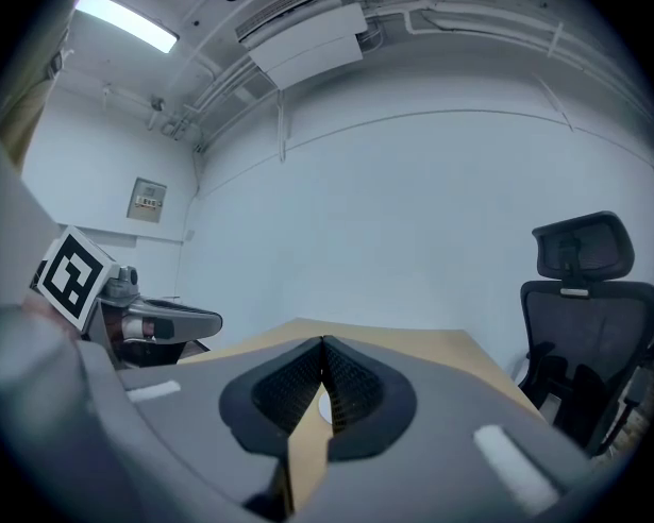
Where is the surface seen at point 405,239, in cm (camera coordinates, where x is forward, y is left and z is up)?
(79.1, -41.3, 11.4)

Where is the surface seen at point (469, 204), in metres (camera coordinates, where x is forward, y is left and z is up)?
(0.648, -0.739, 0.293)

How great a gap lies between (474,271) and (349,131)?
126.0 centimetres

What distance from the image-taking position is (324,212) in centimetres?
103.5

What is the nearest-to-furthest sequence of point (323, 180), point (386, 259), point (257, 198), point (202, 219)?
point (386, 259) < point (323, 180) < point (257, 198) < point (202, 219)

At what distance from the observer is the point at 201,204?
1951 mm

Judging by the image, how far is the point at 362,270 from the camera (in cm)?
87.9

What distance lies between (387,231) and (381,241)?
6.9 cm

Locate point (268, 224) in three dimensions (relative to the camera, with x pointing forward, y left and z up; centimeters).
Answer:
(124.7, 47.6, 29.9)

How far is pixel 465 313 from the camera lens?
2.029ft

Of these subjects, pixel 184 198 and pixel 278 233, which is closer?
pixel 278 233

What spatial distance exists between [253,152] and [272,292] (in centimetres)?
158.4

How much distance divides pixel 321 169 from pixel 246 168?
103.1 centimetres

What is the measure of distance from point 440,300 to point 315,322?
699 millimetres

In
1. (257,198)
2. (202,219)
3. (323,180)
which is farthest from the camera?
(202,219)

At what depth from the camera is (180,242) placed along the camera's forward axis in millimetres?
2052

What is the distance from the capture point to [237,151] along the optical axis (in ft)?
5.58

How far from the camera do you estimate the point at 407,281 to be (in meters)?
0.77

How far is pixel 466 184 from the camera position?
659 millimetres

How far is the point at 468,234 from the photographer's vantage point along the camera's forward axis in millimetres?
644

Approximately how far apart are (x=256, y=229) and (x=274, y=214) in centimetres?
22.2

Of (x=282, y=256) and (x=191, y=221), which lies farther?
(x=191, y=221)

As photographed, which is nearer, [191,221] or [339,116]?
[339,116]
